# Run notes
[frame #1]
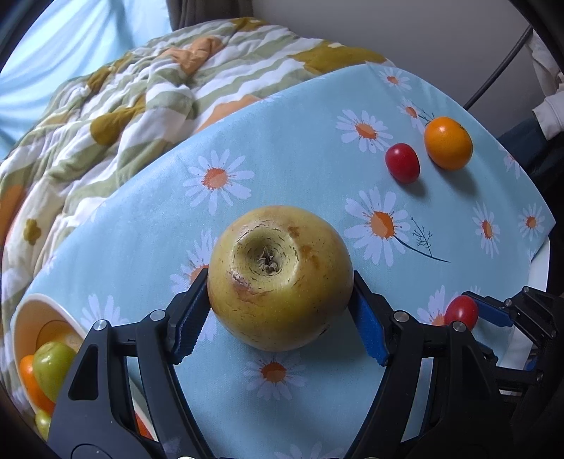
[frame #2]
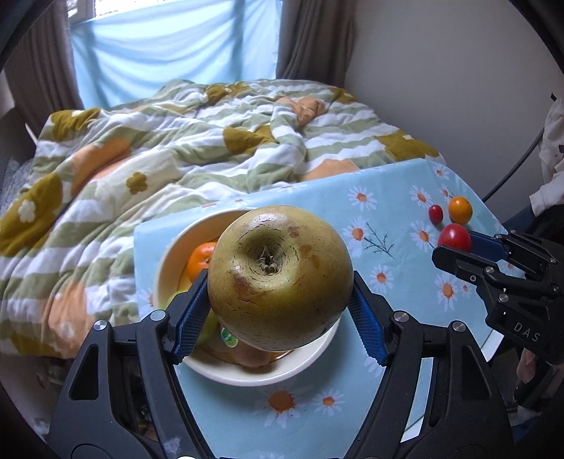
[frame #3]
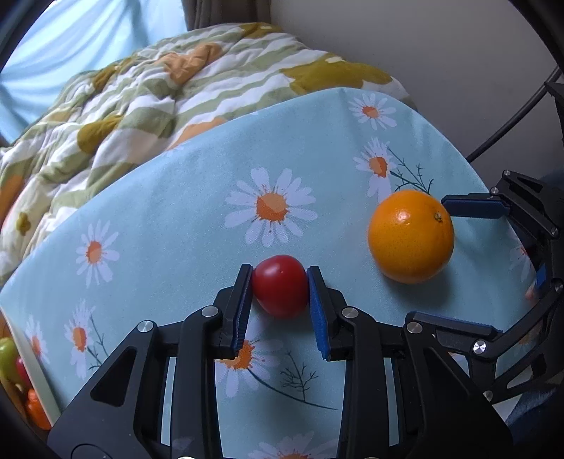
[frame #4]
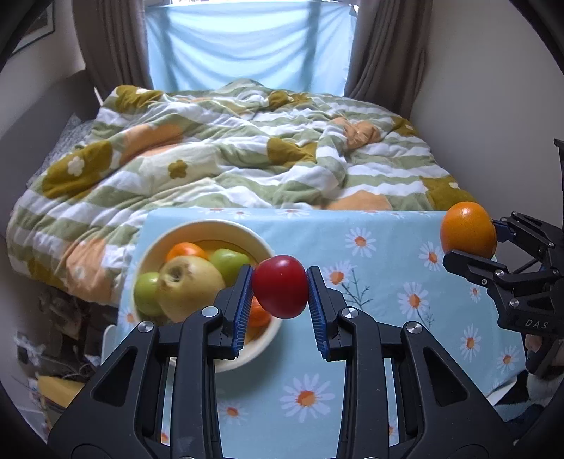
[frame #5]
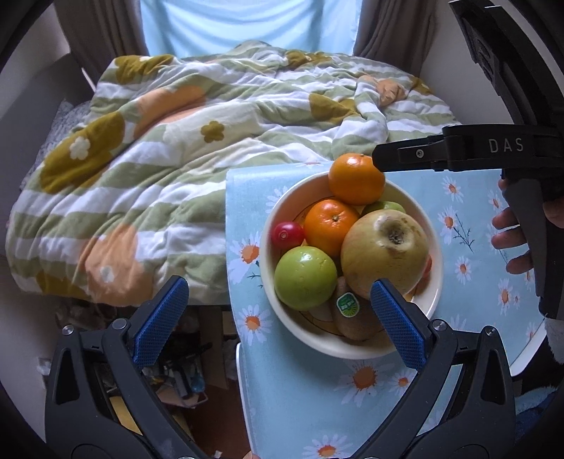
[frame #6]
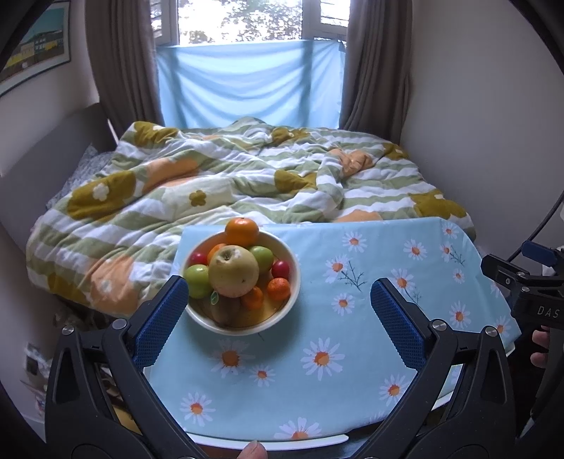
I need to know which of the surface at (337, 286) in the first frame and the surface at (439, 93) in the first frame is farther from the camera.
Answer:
The farther one is the surface at (439, 93) in the first frame.
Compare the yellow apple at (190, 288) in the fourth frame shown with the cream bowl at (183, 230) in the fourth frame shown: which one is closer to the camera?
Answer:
Looks like the yellow apple.
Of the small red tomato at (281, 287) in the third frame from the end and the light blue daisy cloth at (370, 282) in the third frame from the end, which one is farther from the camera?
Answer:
It's the light blue daisy cloth.
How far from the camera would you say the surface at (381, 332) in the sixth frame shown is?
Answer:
It's roughly 0.285 meters from the lens.
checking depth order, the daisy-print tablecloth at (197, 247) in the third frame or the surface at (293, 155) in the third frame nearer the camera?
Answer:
The daisy-print tablecloth at (197, 247) in the third frame is in front.
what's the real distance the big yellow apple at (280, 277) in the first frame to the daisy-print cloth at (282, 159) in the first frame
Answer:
Estimated: 0.115 meters.
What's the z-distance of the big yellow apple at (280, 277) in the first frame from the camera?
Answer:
It's roughly 0.075 meters from the lens.
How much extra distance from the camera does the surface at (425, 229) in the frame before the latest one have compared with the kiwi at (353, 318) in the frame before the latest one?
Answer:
Close to 0.051 meters.
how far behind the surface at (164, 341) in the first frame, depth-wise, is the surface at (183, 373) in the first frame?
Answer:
Just about 0.040 meters.
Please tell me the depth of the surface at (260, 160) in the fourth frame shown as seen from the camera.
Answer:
I'd estimate 0.682 meters.
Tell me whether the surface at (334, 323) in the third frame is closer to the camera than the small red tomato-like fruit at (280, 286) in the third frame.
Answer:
yes
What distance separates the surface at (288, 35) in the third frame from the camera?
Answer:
0.583 meters from the camera.
